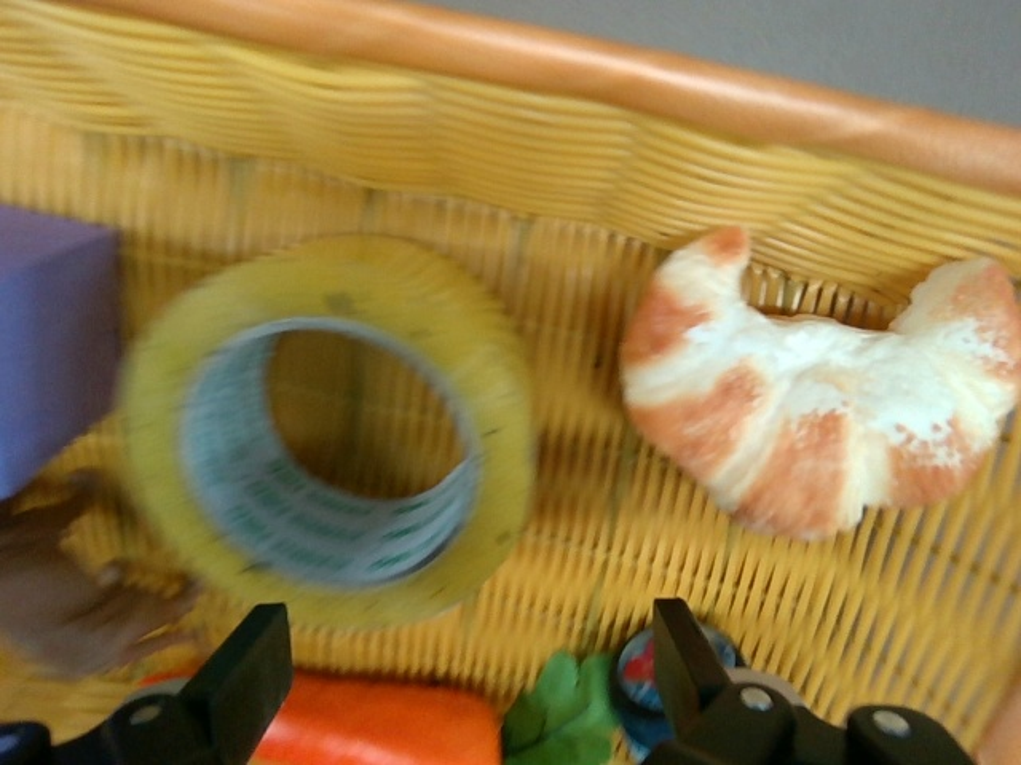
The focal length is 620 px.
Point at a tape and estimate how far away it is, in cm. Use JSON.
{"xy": [267, 533], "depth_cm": 19.0}
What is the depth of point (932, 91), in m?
0.18
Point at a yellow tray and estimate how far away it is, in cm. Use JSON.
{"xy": [225, 131], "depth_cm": 16.4}
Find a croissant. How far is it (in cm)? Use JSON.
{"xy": [806, 421], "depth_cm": 15.5}
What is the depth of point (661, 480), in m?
0.21
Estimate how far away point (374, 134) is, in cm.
15.0
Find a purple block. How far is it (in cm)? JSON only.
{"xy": [58, 262], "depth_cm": 16.5}
